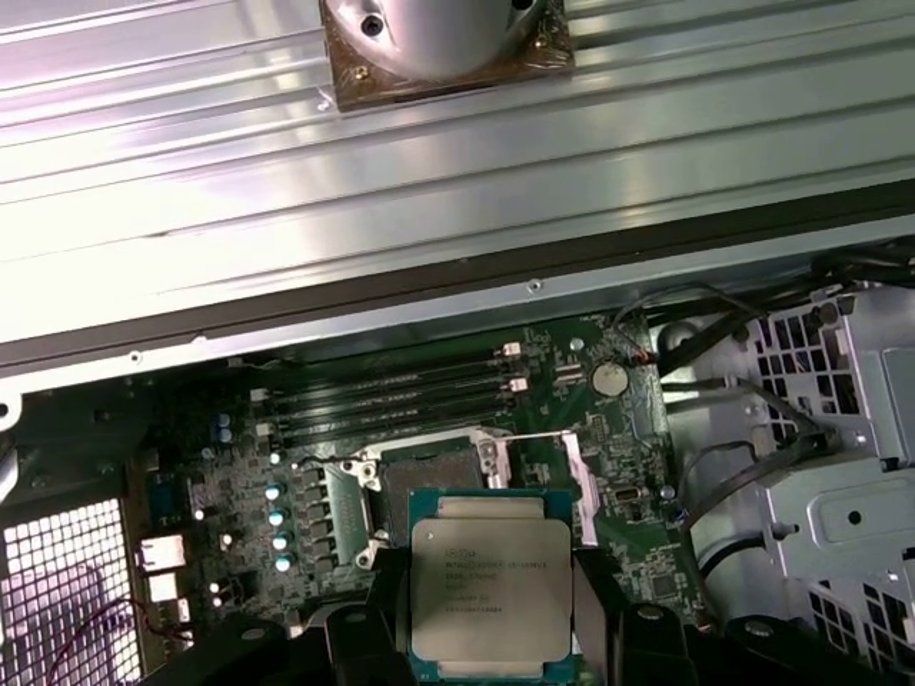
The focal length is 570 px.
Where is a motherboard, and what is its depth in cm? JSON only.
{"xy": [303, 456], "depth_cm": 33.5}
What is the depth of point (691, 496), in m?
0.342
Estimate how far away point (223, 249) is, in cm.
37.3
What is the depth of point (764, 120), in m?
0.372
